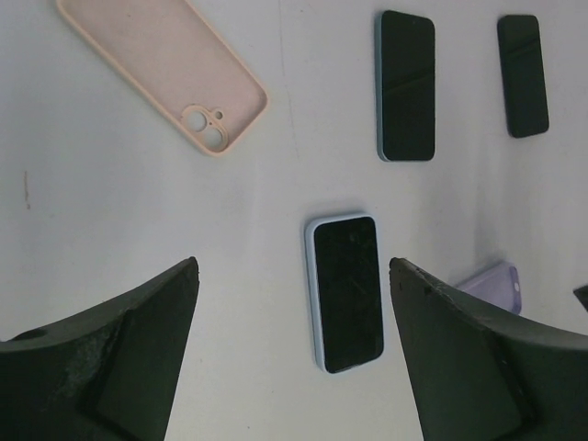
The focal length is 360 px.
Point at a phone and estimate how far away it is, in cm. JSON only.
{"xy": [342, 243], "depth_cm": 33.4}
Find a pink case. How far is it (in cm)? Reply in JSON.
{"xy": [162, 46], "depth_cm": 26.6}
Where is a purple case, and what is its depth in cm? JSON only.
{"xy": [497, 287], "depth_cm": 45.2}
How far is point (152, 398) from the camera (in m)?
0.102
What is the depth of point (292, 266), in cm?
32.6
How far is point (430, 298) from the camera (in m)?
0.103
